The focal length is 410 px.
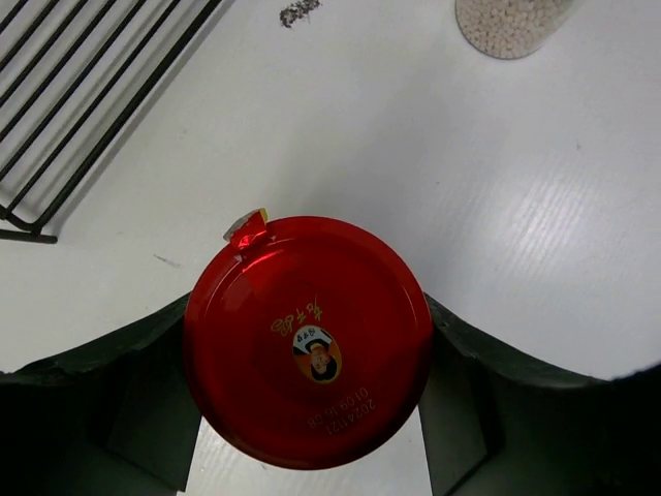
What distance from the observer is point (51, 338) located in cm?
23.6

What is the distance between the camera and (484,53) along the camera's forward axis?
252 millimetres

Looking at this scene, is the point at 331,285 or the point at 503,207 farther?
the point at 503,207

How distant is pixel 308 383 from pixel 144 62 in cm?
23.1

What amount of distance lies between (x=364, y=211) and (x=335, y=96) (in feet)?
0.24

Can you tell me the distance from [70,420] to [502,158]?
10.00 inches

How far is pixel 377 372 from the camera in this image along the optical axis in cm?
10.6

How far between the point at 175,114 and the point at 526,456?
9.83 inches

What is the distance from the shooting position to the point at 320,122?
24.8cm

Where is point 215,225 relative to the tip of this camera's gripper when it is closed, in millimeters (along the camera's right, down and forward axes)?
(-63, -32, 93)

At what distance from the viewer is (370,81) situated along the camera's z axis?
25.1 centimetres

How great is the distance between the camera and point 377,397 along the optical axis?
0.345 ft

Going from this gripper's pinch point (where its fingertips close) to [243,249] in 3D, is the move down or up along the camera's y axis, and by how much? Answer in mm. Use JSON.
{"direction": "up", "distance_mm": 17}

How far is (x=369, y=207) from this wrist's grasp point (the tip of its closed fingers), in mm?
111

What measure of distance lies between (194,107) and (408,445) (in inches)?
9.48

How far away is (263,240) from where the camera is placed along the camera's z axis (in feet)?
0.36

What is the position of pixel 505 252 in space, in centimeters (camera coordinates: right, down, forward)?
(10.7, 0.1, 24.8)

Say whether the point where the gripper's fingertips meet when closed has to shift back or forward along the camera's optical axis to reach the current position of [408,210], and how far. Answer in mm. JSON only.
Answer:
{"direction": "forward", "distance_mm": 98}

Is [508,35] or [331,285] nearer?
[331,285]

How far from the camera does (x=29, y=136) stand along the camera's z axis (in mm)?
239

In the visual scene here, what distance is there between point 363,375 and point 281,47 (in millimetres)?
218

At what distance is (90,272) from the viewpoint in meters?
0.24

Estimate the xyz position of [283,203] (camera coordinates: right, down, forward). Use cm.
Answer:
(-2.8, -2.9, 24.5)

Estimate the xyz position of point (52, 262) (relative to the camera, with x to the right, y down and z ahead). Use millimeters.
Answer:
(-166, 7, 239)
